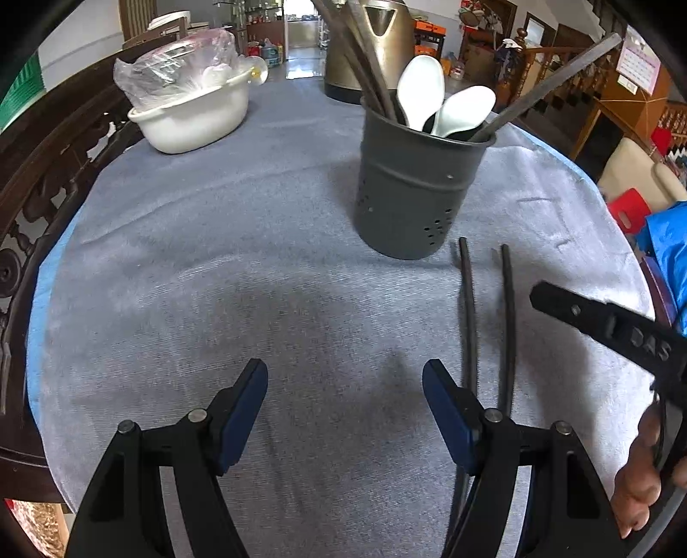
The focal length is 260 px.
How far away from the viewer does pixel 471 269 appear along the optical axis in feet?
0.62

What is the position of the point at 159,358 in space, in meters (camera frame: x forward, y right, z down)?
(0.144, -0.124, 0.044)

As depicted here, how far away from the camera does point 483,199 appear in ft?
0.78

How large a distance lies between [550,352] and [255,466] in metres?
0.23

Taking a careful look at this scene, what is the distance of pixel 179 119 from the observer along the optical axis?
21.5 centimetres

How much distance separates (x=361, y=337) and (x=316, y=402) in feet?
0.16

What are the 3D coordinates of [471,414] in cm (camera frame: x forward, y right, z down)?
(6.8, 4.0, 3.7)

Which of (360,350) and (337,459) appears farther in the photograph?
(360,350)

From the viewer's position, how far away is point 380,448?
0.13m

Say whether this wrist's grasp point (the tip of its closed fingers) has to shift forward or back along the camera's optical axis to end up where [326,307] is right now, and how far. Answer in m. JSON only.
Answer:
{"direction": "forward", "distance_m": 0.039}

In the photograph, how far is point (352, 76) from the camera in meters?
0.31

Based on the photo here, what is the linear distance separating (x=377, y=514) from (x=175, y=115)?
40.7cm

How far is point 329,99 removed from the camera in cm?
35.5

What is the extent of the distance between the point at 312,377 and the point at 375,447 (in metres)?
0.06

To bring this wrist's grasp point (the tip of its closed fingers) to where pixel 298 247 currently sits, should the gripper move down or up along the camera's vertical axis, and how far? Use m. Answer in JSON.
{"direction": "up", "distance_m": 0.070}

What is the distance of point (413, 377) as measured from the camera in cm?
14.9

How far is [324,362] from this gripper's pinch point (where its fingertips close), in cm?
2.5

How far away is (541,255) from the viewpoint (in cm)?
20.6

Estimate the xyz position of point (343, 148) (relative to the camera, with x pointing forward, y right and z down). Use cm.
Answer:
(26.6, 0.2, -16.5)

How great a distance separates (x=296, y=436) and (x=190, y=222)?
196mm

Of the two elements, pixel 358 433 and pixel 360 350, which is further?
pixel 360 350

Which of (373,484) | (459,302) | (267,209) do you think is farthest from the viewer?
(267,209)

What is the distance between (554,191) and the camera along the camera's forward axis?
0.889ft

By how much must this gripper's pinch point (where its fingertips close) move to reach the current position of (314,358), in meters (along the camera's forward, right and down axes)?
(0.023, -0.016, 0.004)

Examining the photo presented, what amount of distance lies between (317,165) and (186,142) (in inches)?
7.13

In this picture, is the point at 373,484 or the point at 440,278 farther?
the point at 440,278

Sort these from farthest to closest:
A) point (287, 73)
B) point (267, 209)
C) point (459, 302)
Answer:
1. point (287, 73)
2. point (267, 209)
3. point (459, 302)
